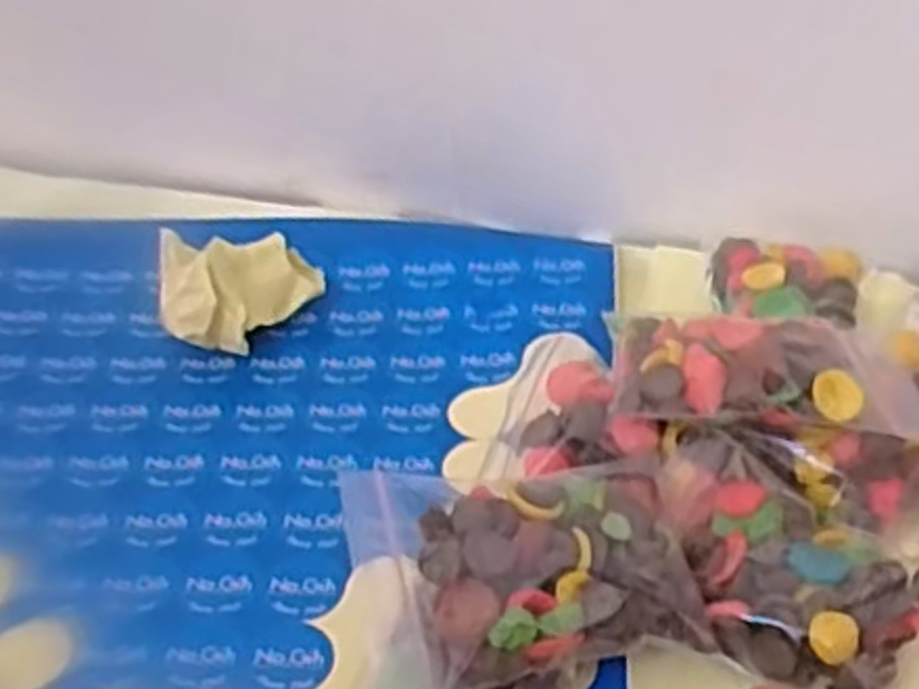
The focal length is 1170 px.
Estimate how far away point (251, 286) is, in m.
0.47
